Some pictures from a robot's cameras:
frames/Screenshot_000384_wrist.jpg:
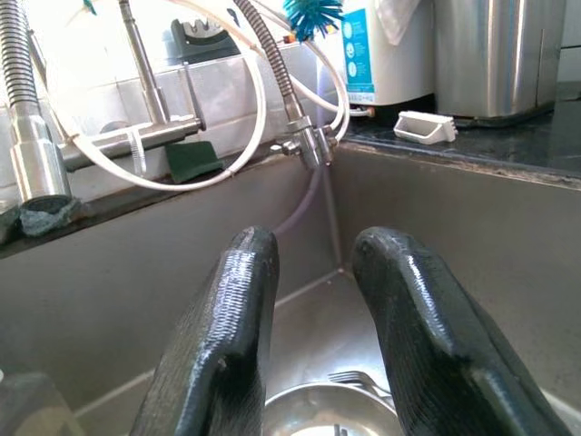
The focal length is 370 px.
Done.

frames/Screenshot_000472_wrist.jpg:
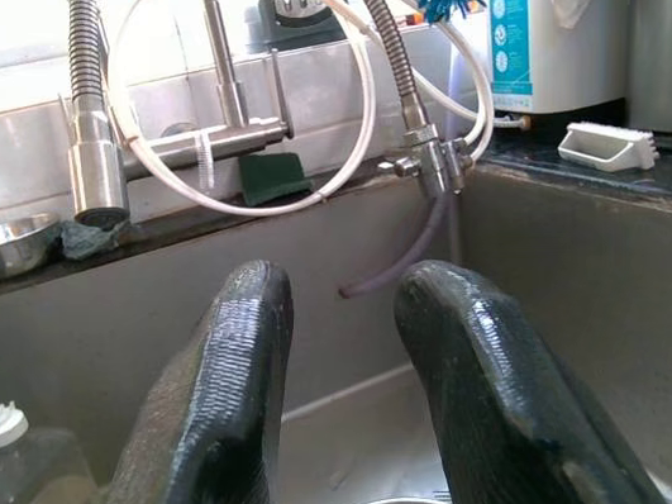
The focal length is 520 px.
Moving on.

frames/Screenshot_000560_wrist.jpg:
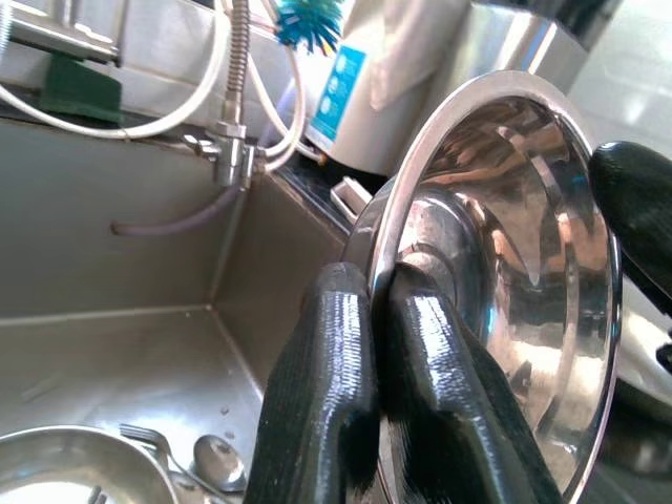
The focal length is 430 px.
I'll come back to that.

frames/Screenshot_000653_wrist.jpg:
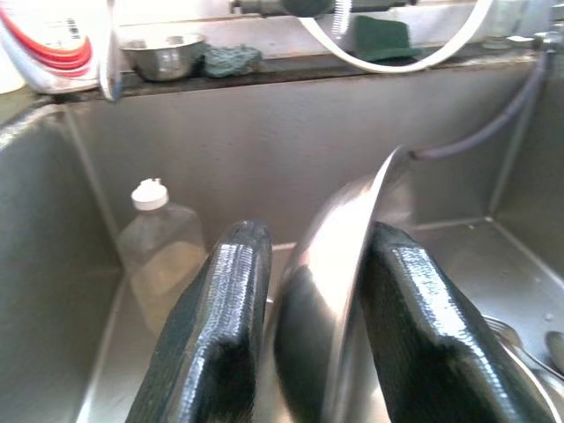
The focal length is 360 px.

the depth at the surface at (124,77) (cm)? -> 34 cm
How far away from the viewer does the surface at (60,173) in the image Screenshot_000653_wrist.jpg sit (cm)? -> 31 cm
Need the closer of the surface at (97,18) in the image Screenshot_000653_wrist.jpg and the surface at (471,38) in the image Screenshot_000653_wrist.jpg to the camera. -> the surface at (97,18) in the image Screenshot_000653_wrist.jpg
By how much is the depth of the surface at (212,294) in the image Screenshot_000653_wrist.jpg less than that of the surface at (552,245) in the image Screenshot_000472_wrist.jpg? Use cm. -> 34 cm
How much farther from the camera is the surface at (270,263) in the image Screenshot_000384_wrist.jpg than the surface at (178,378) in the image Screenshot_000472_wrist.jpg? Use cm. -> 2 cm
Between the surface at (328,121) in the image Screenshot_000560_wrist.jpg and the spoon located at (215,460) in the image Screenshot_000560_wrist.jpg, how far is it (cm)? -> 37 cm
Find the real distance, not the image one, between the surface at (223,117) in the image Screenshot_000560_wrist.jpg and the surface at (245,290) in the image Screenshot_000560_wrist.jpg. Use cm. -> 22 cm
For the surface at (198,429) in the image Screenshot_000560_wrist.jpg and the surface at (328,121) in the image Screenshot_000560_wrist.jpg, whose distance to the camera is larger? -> the surface at (328,121) in the image Screenshot_000560_wrist.jpg
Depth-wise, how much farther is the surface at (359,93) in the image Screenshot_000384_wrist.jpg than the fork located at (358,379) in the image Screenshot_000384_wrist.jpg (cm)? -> 10 cm
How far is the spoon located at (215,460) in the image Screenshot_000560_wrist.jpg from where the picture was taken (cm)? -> 37 cm
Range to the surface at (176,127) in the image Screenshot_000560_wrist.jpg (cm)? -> 44 cm
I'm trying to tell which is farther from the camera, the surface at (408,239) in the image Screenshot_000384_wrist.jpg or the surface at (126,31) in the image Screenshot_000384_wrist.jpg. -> the surface at (126,31) in the image Screenshot_000384_wrist.jpg
